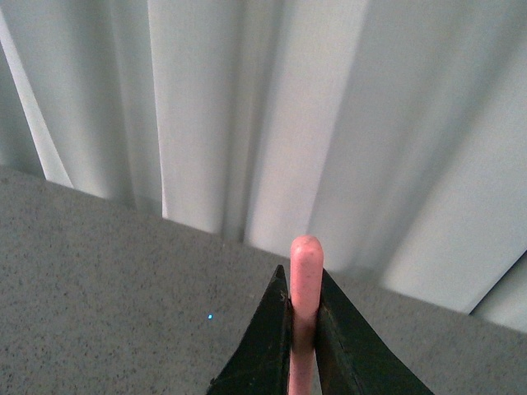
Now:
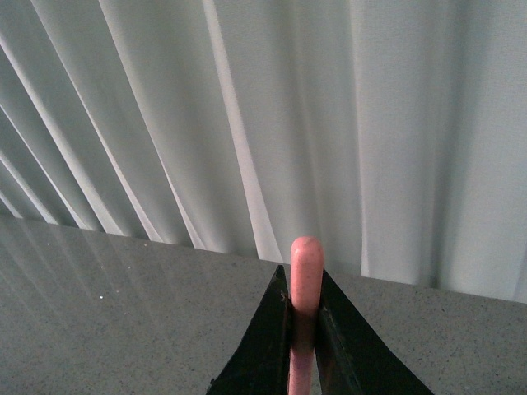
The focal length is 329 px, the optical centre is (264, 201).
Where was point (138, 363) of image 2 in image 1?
out of view
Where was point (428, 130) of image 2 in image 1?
[235, 47]
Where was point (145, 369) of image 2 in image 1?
out of view
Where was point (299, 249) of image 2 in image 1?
moved
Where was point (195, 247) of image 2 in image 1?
out of view
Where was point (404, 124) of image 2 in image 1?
[201, 27]
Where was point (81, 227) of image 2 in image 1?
out of view
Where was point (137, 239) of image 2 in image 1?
out of view
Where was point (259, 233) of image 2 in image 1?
[40, 146]
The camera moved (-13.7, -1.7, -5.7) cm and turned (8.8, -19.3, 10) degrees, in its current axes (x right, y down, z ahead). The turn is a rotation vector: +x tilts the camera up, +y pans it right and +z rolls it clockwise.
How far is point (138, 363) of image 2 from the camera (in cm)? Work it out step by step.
Match in image 1: out of view, so can't triangulate
Estimated depth ≈ 47.7 cm
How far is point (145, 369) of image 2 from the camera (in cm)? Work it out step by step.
Match in image 1: out of view, so can't triangulate
Estimated depth ≈ 46.5 cm
